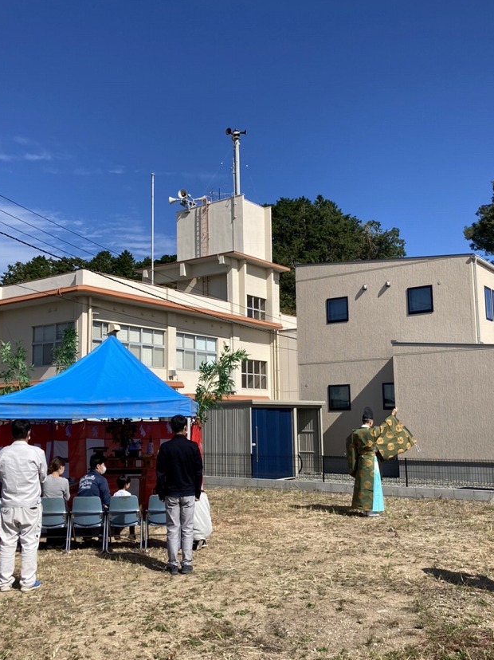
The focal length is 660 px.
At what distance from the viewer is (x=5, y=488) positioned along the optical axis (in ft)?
22.5

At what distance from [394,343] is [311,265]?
5786 millimetres

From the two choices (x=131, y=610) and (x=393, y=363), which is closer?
(x=131, y=610)

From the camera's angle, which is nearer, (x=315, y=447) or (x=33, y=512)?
(x=33, y=512)

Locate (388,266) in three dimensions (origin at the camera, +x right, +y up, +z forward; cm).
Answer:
(482, 216, 2256)

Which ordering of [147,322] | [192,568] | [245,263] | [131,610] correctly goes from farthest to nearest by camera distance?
1. [245,263]
2. [147,322]
3. [192,568]
4. [131,610]

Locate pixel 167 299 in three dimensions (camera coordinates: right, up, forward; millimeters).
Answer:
(-3410, 1319, 28389)

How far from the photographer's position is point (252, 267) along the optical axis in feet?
110

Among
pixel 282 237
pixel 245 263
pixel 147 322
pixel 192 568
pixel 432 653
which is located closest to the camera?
pixel 432 653

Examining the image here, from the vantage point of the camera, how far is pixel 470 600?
20.6 ft

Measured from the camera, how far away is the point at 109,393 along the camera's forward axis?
9.73m

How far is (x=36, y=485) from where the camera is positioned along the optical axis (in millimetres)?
6950

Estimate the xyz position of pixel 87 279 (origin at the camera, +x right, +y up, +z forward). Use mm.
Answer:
(-5933, 1879, 24507)

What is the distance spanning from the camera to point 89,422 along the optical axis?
41.4 ft

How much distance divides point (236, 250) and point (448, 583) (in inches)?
1038

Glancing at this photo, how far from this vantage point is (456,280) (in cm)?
2106

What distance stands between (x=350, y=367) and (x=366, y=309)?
2.03 meters

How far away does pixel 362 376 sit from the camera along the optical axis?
2213 cm

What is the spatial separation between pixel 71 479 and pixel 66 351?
5.82 meters

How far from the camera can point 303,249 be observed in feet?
166

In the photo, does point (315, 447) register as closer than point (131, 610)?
No

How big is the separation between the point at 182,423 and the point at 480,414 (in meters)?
12.8

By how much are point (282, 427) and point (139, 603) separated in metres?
14.1
